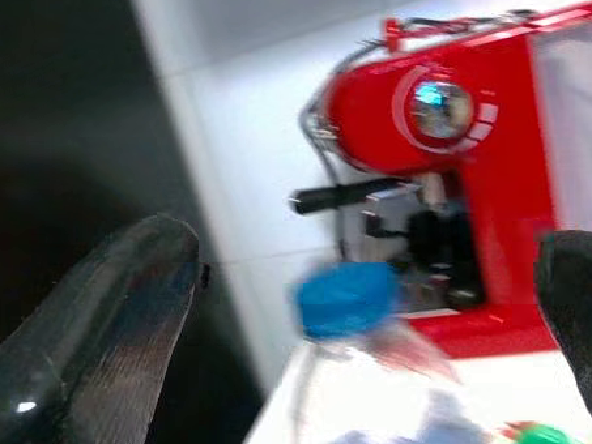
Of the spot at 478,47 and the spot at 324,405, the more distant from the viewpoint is the spot at 478,47.
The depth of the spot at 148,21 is 644mm.
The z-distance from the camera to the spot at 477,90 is 382mm.
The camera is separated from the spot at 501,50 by 369mm.
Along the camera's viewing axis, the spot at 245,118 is 683mm out.
